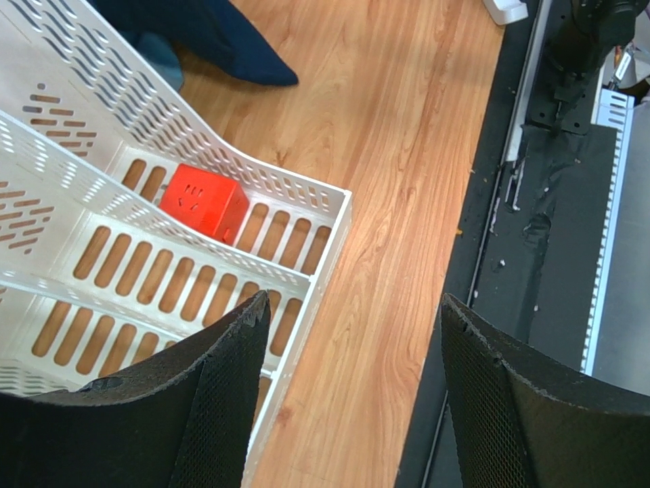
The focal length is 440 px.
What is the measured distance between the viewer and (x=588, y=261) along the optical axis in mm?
437

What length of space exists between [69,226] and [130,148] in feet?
0.336

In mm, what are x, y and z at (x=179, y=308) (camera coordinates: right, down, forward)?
(-143, 64, 445)

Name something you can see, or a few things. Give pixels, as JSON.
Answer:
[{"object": "white rack", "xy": [324, 218]}]

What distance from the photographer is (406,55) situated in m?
0.516

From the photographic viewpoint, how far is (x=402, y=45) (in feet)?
1.708

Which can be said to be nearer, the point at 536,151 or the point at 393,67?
the point at 536,151

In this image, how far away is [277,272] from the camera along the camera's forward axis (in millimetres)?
399

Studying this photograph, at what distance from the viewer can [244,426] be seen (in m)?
0.115

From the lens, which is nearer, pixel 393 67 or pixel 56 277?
pixel 56 277

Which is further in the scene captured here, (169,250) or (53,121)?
(169,250)

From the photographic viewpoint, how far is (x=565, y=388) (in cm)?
7.2

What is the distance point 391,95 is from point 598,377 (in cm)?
36.9

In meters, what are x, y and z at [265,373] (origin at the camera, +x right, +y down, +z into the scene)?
(-0.045, 0.100, 0.344)

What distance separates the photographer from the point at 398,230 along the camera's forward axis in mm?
460

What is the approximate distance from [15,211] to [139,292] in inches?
4.93

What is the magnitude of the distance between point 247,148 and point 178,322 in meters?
0.198

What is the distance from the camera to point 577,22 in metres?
0.422
